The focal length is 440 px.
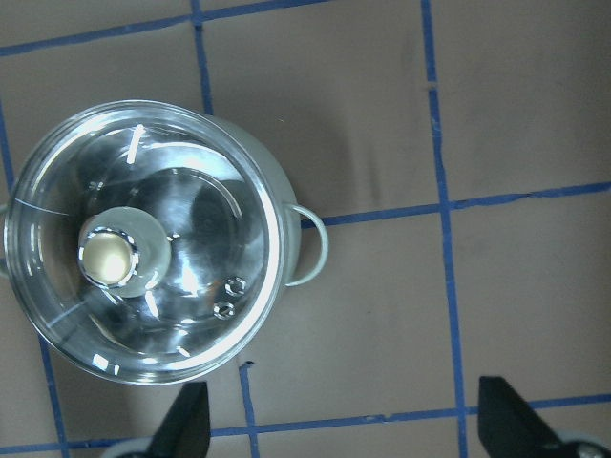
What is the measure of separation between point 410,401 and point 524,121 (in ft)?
1.091

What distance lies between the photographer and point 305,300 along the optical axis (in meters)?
0.504

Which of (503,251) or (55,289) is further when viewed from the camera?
(503,251)

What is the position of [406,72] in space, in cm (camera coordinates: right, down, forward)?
(10.4, -16.5, 46.9)

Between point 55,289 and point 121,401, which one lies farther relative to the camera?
point 121,401

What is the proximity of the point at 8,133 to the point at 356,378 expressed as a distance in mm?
489

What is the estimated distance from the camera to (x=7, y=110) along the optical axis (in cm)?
50.3

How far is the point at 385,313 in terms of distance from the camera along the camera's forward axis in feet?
1.638

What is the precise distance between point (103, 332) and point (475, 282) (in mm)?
383

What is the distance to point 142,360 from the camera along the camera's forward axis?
1.293 feet

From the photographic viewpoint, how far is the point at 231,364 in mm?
519

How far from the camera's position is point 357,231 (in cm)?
49.1

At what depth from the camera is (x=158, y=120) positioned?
0.369 meters

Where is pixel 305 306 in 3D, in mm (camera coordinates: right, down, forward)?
(-2, 88, 505)

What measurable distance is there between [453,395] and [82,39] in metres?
0.575

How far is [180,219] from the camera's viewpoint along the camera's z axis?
470 mm

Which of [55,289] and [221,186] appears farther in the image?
[221,186]
